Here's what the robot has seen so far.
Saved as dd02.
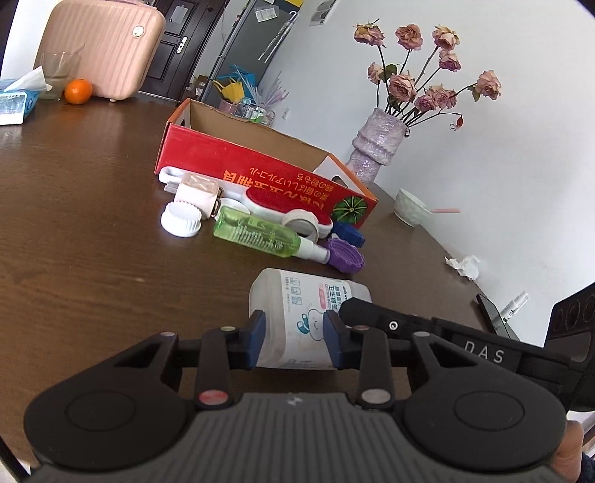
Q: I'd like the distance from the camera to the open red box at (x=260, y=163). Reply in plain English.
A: Looks like 33.7 cm.
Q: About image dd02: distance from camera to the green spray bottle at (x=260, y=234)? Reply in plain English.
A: Estimated at 27.2 cm.
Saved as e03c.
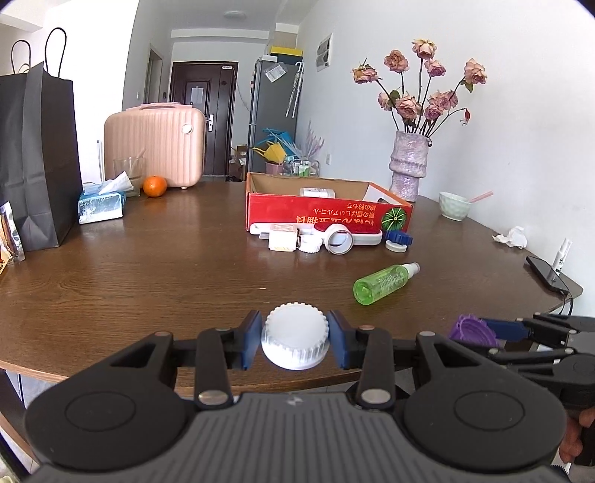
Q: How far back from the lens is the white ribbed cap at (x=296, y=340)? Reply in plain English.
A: About 12.6 cm from the camera.
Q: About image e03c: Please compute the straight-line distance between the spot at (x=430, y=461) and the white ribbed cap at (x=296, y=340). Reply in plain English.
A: Around 9.3 cm, point to point.
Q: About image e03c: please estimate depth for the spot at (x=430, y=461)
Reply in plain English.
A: Close to 3.6 cm.
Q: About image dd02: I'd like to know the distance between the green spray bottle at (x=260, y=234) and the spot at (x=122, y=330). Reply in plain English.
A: Just about 16.1 cm.
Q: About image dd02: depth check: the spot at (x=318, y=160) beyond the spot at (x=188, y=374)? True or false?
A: True
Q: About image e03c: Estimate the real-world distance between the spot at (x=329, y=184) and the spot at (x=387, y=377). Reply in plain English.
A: 66.8 cm or so.
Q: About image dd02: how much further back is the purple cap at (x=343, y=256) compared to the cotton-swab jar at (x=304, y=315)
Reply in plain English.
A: About 18.4 cm further away.
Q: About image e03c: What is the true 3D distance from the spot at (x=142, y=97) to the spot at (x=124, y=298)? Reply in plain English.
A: Roughly 358.7 cm in a straight line.
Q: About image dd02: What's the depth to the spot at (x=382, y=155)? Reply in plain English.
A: Its depth is about 75.9 cm.
